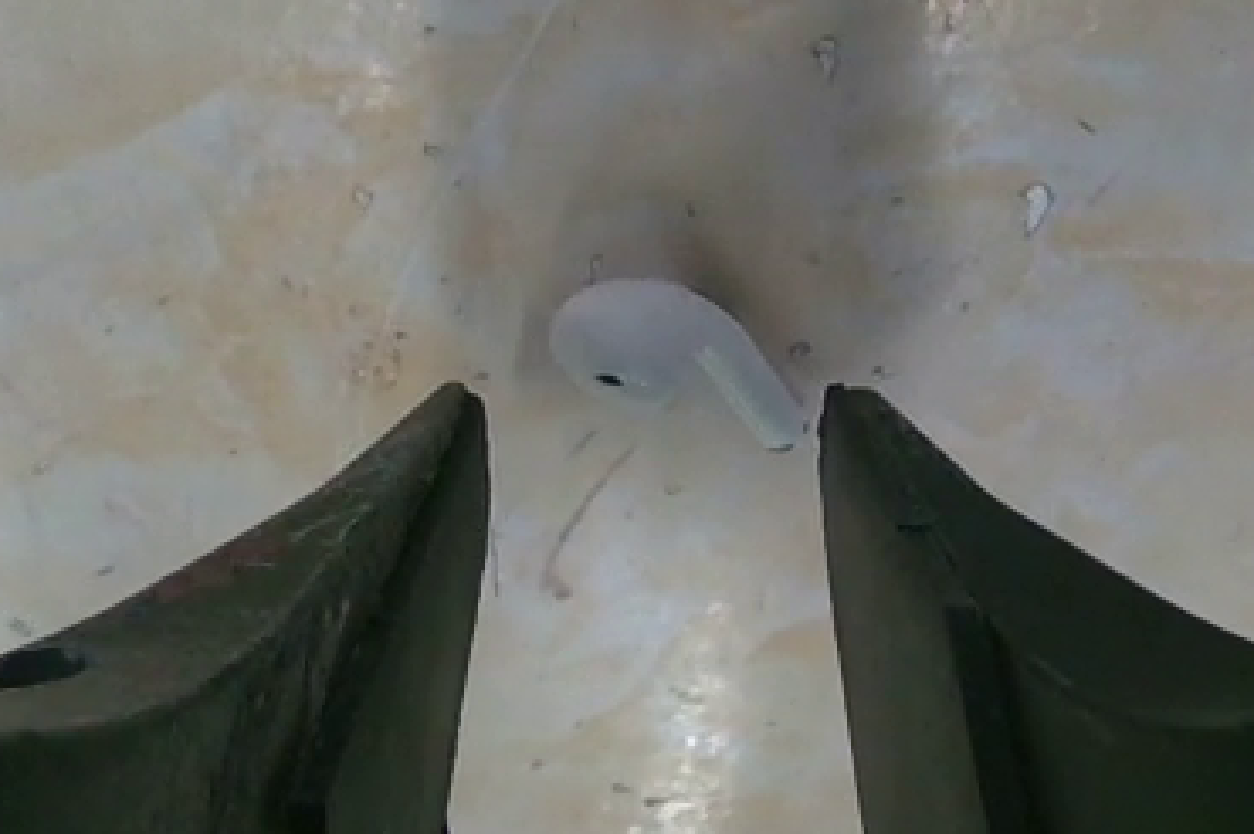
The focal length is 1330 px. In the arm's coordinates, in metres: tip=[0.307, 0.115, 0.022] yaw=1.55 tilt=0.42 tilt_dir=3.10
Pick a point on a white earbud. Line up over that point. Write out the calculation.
White earbud: pixel (632, 337)
Spot straight below the gripper: (661, 382)
Offset right in the image ≈ -0.003 m
Offset up in the image ≈ 0.006 m
Image right, in the arm's axes = (cos(yaw), sin(yaw)) = (cos(1.55), sin(1.55)) = (0.021, 1.000)
Image up, in the arm's axes = (-sin(yaw), cos(yaw)) = (-1.000, 0.021)
Move = offset right × image right + offset up × image up = -0.003 × (0.021, 1.000) + 0.006 × (-1.000, 0.021) = (-0.006, -0.003) m
Target = tip + move = (0.307, 0.115) + (-0.006, -0.003) = (0.301, 0.112) m
Distance to move = √((-0.006)² + (-0.003)²) = 0.007 m
Lined up to begin with (within 0.02 m)? 0.007 < 0.02, so yes
